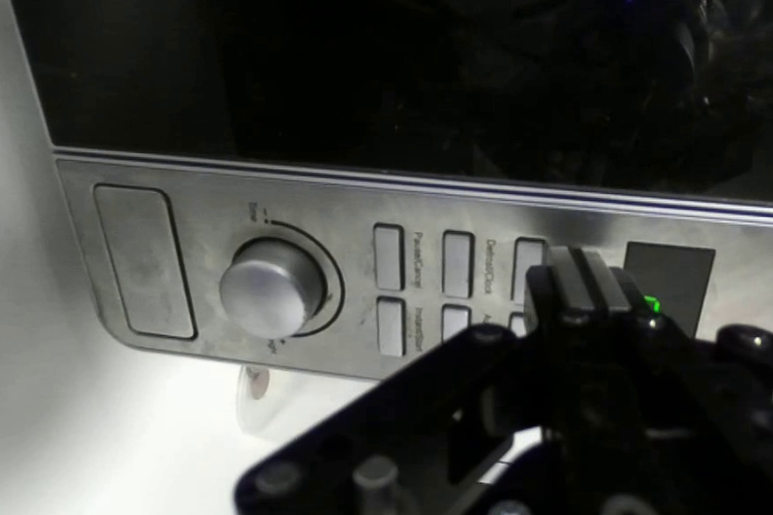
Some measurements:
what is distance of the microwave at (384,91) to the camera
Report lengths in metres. 0.177 metres.
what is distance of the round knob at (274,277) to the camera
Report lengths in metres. 0.195 metres.
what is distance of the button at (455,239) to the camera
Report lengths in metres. 0.192 metres.
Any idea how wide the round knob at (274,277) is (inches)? 1.1 inches.
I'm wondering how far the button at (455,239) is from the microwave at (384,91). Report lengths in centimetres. 4.8 centimetres.
